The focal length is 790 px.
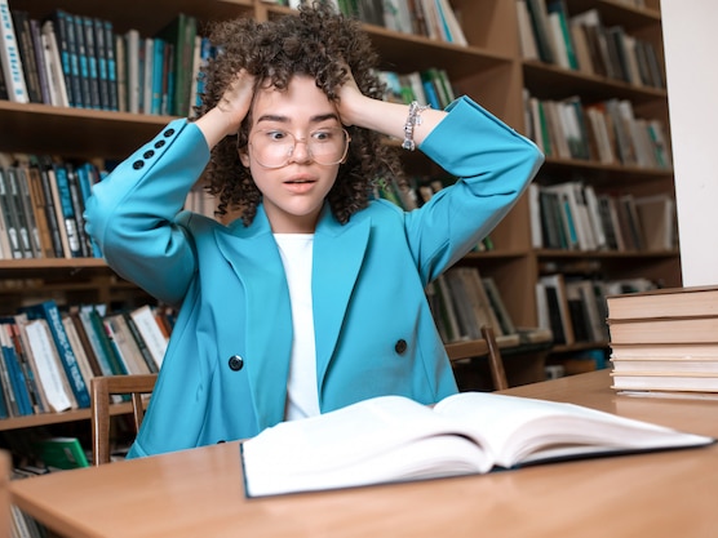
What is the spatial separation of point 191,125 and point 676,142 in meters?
0.93

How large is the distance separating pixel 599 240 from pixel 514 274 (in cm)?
61

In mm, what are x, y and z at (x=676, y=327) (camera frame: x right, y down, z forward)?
(429, 79, 1054)

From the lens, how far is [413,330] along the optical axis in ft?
4.48

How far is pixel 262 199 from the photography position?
1.49 meters

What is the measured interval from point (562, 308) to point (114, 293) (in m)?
1.77

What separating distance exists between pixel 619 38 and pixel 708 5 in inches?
92.3

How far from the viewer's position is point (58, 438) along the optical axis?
80.5 inches

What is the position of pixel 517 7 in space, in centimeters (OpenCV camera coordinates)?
(62, -102, 304)

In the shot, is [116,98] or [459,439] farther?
[116,98]

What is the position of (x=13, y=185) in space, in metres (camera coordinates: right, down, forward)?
(-0.85, -0.21, 1.94)

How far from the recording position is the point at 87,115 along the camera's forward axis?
198cm

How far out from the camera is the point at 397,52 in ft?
9.11

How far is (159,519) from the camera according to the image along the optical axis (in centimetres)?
61

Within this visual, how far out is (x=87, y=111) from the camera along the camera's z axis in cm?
199

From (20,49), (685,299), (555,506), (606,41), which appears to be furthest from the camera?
(606,41)

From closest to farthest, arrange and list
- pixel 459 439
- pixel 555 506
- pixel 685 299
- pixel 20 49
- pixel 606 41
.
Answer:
pixel 555 506 → pixel 459 439 → pixel 685 299 → pixel 20 49 → pixel 606 41

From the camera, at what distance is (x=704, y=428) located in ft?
2.70

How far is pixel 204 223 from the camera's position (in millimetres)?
1412

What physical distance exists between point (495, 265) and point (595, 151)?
822 millimetres

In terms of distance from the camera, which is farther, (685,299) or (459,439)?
(685,299)

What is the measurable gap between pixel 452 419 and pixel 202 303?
0.70 meters

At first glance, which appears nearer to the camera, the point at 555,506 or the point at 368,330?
the point at 555,506
